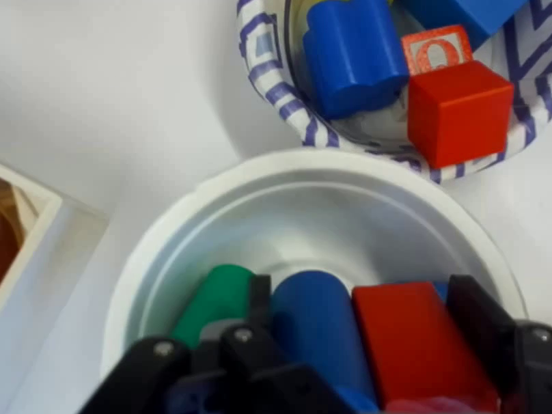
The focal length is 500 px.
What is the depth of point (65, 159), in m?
0.238
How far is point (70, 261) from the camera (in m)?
0.213
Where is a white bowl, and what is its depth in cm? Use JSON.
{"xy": [330, 210], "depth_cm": 21.2}
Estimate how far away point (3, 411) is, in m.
0.229
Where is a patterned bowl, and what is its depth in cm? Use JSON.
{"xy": [533, 50], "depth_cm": 22.9}
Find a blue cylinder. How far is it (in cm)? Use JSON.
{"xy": [315, 330], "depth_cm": 14.8}
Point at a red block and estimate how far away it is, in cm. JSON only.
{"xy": [461, 96], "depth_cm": 18.8}
